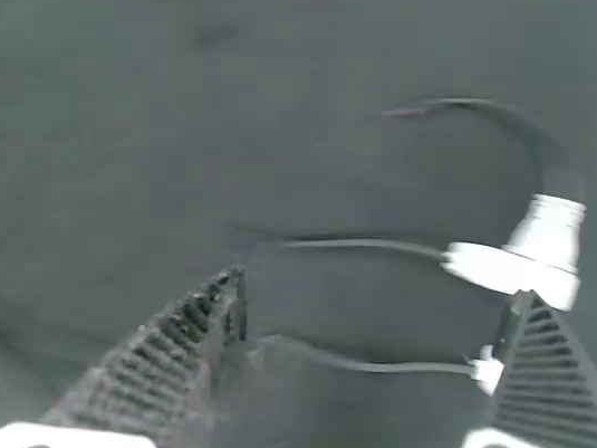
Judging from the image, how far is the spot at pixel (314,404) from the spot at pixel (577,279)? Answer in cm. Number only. 17.0
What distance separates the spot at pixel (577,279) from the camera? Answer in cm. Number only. 30.3
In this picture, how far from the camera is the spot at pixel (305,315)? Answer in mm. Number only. 280
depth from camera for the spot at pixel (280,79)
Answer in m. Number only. 0.260
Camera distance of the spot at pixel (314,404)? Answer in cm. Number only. 28.9
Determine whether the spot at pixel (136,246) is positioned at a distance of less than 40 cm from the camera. yes
